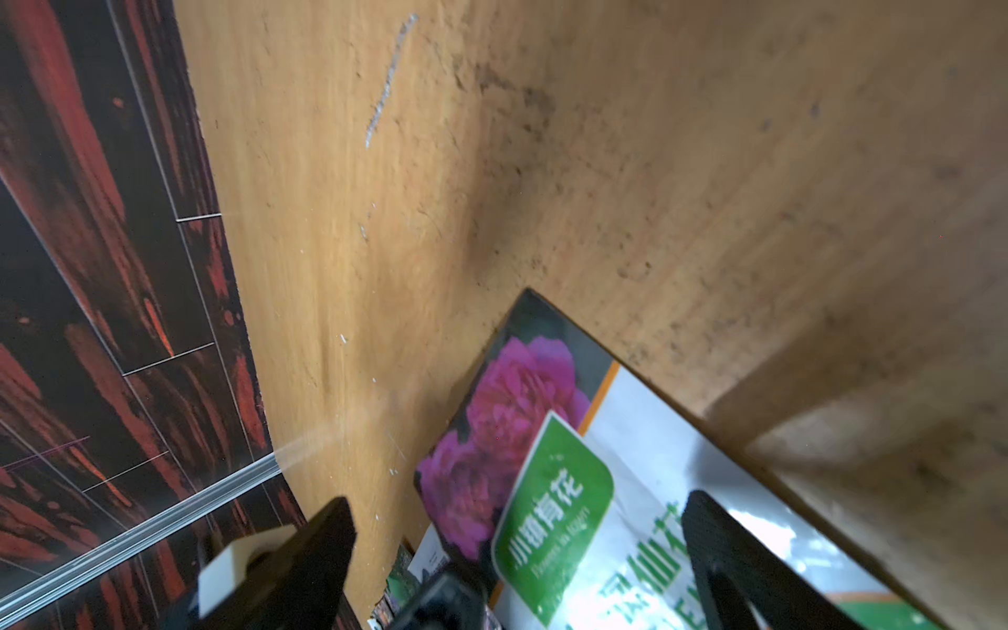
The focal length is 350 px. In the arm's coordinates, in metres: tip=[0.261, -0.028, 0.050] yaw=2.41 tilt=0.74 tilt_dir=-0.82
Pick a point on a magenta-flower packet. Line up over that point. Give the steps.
Magenta-flower packet: pixel (523, 415)
Where the gripper would land: (590, 433)
Error right in the picture ≈ -0.027 m
Error up in the picture ≈ -0.006 m, after correcting for the viewing angle (in raw pixels, the point is above the landing spot)
Picture right, in the arm's axes = (cos(yaw), sin(yaw)) = (cos(2.41), sin(2.41)) = (-0.744, 0.668)
Picture up, in the arm's axes = (-sin(yaw), cos(yaw)) = (-0.668, -0.744)
Move = error right × picture right + error up × picture up = -0.027 × (-0.744, 0.668) + (-0.006) × (-0.668, -0.744) = (0.024, -0.014) m
Target = tip + move = (0.261, -0.028) + (0.024, -0.014) = (0.285, -0.042) m
Distance to move = √(0.024² + (-0.014)²) = 0.028 m
Lined up to begin with (within 0.02 m)? 0.028 ≥ 0.02, so no
